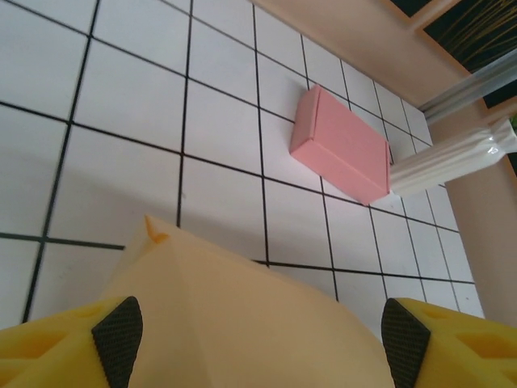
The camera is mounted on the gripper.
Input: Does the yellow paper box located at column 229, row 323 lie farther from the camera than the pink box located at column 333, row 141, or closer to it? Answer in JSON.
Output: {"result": "closer"}
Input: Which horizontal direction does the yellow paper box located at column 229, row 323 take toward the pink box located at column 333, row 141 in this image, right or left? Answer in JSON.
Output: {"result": "right"}
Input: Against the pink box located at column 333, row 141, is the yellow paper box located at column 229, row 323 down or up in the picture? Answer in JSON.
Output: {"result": "down"}
